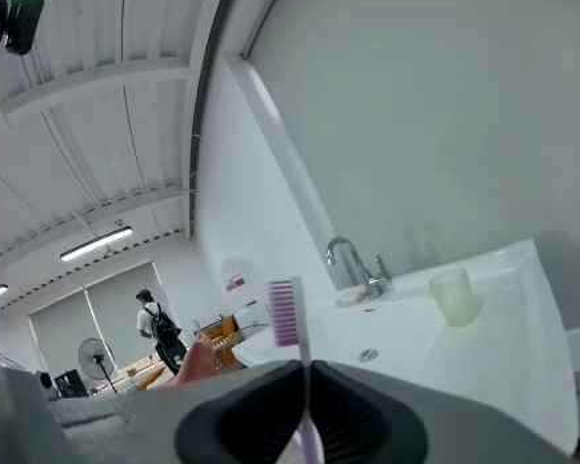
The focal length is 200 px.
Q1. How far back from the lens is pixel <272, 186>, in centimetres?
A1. Looks like 113.1cm.

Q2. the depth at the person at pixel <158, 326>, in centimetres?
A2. The person at pixel <158, 326> sits about 215.8cm away.

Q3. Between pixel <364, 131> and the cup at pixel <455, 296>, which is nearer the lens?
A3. The cup at pixel <455, 296>, by the look of it.

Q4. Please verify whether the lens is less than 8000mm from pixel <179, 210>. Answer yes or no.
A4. yes

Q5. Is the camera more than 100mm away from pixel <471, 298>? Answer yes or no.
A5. yes

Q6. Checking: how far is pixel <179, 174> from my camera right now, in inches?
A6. It's roughly 109.1in from the lens.

